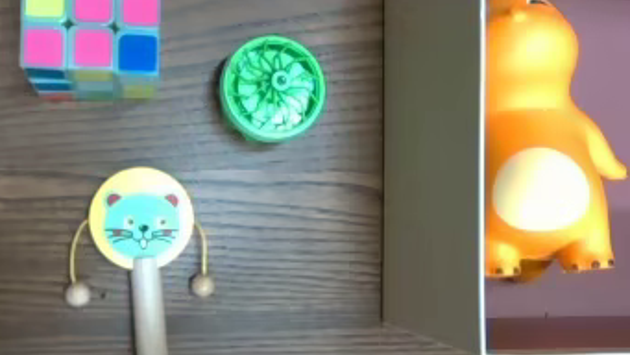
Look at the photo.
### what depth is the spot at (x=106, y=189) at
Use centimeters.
28.1cm

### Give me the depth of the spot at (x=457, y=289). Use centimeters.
25.5cm

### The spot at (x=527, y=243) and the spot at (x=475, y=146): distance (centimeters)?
6.5cm

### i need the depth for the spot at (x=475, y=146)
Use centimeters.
24.9cm

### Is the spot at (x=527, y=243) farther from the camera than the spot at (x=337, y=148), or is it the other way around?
The spot at (x=337, y=148)

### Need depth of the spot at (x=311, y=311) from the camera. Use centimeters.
31.8cm

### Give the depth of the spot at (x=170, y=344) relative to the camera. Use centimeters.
29.3cm

